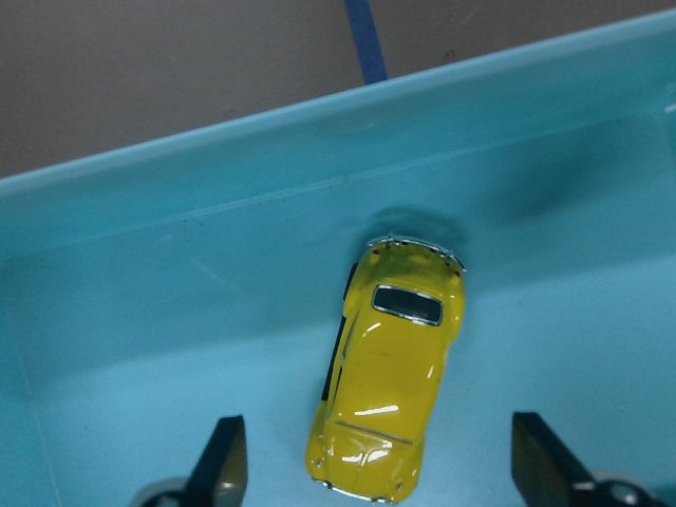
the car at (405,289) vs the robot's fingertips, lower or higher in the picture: higher
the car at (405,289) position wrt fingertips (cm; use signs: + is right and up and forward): (1.2, 4.2, 2.6)
